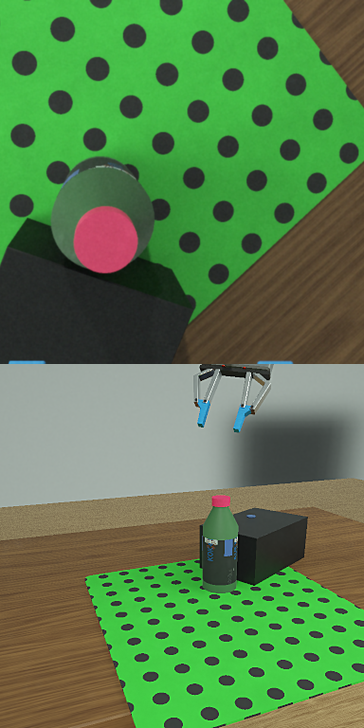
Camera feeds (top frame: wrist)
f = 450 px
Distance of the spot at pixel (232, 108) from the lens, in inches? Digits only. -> 15.0
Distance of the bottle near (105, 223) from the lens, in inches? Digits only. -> 8.3
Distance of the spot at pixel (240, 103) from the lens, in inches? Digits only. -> 15.0
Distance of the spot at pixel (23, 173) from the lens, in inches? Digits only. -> 14.0
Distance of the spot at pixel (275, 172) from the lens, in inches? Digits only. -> 15.6
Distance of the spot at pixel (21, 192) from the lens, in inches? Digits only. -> 14.0
